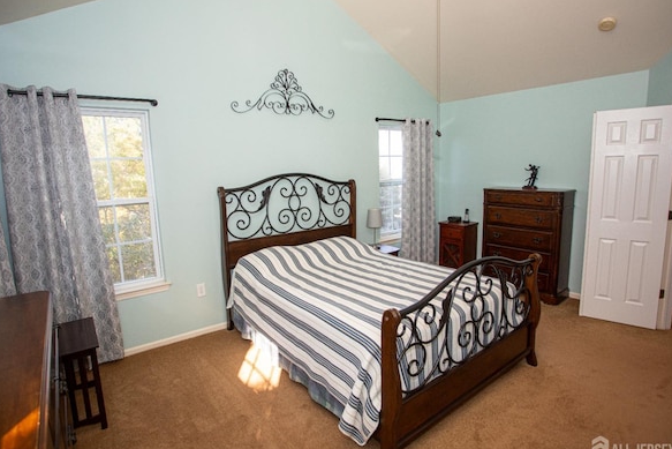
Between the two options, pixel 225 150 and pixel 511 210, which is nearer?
pixel 225 150

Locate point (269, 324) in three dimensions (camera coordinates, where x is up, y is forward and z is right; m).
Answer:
(-0.74, 2.83, -0.49)

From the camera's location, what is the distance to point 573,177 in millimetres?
4006

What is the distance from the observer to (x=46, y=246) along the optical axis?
8.67 ft

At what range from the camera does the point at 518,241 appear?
414 cm

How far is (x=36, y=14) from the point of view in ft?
8.39

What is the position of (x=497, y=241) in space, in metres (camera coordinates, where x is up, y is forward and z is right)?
(-0.20, 4.34, 1.86)

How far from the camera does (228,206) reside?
11.3 ft

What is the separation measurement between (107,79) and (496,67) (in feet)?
12.1

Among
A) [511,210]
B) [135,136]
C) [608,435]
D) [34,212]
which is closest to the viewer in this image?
[608,435]

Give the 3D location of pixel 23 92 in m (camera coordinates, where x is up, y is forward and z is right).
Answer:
(0.85, 2.52, -2.03)

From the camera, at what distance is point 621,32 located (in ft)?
10.4

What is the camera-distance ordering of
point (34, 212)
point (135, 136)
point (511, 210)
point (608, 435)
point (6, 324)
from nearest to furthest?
1. point (6, 324)
2. point (608, 435)
3. point (34, 212)
4. point (135, 136)
5. point (511, 210)

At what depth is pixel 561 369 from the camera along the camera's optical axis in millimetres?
2715

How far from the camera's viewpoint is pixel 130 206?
3114 mm

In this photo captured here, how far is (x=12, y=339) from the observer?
1408 mm

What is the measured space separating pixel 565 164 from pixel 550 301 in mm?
1483

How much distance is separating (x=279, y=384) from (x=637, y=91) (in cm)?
413

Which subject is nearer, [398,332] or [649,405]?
[398,332]

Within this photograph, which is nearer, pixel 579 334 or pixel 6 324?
pixel 6 324

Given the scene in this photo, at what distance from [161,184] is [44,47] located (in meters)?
1.15

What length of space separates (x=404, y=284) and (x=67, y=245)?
2.40m

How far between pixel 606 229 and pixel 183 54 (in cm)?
400
